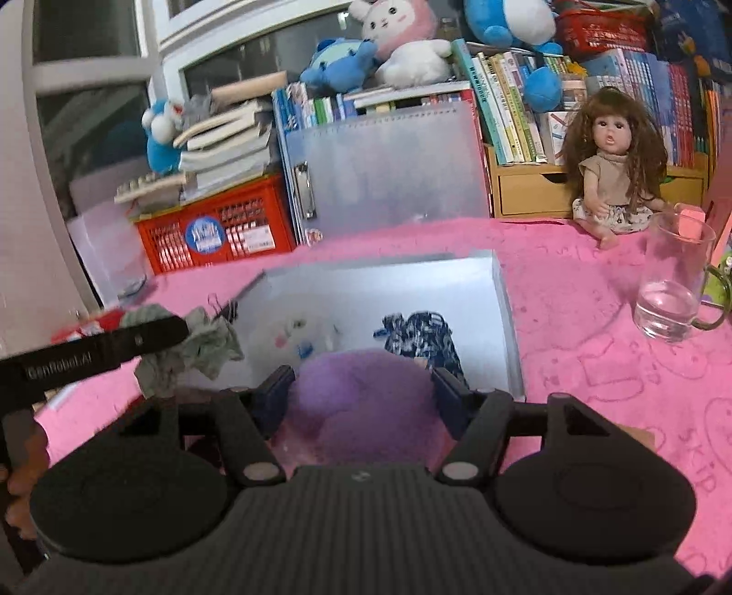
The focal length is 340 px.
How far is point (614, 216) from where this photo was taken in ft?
1.321

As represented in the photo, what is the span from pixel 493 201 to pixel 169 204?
644 millimetres

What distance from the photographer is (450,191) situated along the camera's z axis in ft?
1.777

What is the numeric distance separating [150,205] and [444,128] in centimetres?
62.4

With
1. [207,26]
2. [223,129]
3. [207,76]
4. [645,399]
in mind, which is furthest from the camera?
[207,76]

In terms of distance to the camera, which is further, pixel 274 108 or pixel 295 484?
pixel 274 108

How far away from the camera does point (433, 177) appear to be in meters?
0.541

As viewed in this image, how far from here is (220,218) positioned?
2.038ft

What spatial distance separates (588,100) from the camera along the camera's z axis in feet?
1.287

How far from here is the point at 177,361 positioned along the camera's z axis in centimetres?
19.0

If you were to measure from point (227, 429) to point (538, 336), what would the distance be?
0.918 ft

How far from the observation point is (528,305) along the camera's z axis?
318 mm

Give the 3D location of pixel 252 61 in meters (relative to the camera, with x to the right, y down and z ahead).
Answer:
(-0.283, -0.597, 0.708)

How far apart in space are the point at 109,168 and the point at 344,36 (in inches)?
24.78

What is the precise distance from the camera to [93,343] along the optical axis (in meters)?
0.118

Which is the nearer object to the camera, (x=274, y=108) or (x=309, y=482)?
(x=309, y=482)

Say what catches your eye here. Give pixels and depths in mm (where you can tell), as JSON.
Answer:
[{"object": "purple plush", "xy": [366, 398]}, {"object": "glass mug", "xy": [673, 284]}, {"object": "white plush", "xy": [298, 334], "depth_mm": 284}, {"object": "dark blue patterned pouch", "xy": [419, 337], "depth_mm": 256}]

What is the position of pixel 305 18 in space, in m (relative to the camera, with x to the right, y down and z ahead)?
(-0.133, -0.647, 0.612)
